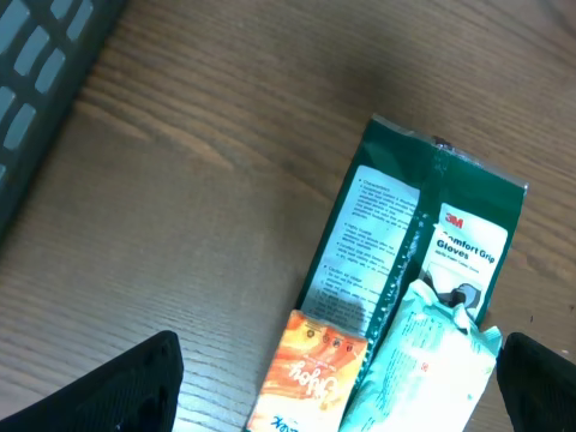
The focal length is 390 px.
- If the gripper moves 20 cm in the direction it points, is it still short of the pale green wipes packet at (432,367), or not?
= no
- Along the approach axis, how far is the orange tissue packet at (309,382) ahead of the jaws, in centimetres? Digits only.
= 9.4
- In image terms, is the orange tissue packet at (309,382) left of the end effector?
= yes
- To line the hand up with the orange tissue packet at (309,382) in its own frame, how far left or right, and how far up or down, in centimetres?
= left by 1.6; down by 11.8
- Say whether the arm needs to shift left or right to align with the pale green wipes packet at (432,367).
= right
